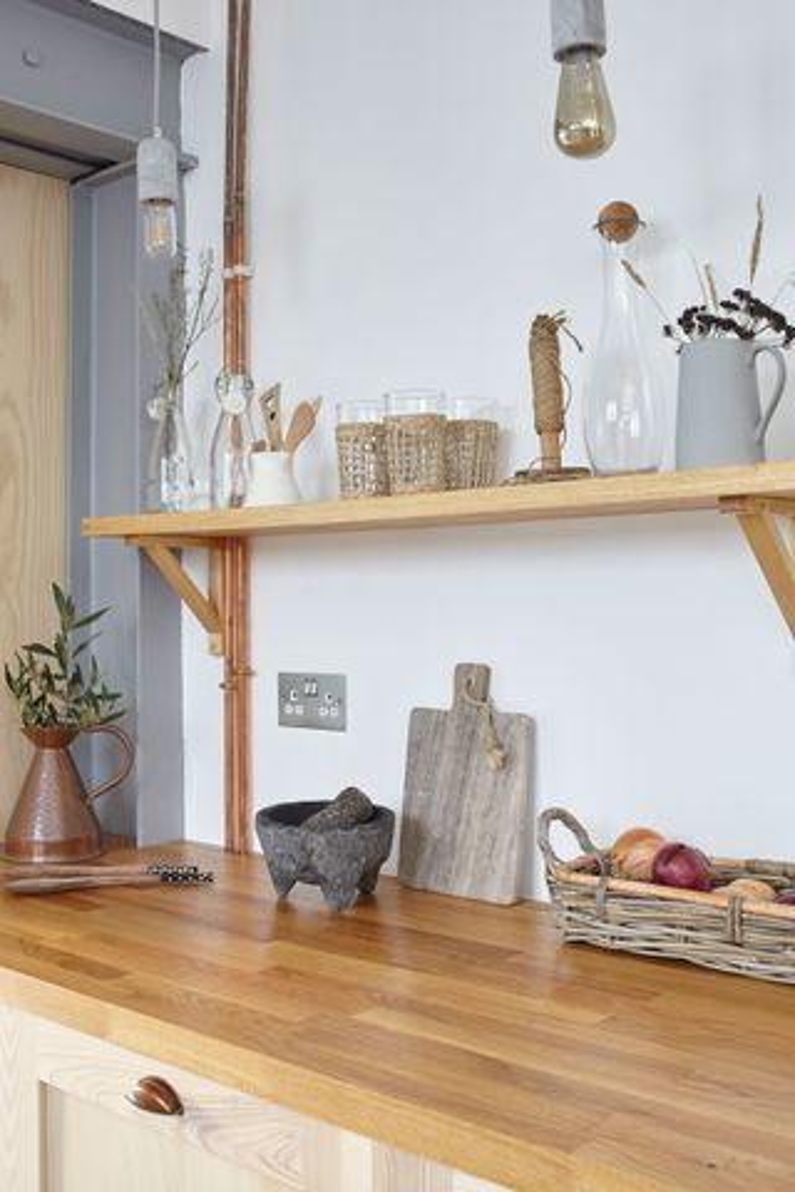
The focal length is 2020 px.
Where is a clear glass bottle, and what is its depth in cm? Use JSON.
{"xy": [622, 378], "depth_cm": 251.4}
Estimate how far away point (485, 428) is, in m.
2.706
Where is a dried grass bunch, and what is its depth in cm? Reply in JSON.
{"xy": [180, 319], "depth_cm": 317.3}
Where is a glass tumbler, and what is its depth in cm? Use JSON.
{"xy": [416, 440], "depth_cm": 267.9}
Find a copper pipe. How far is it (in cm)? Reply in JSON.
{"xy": [242, 696], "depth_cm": 312.7}
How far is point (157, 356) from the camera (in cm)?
318.1
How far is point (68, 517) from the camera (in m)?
3.331
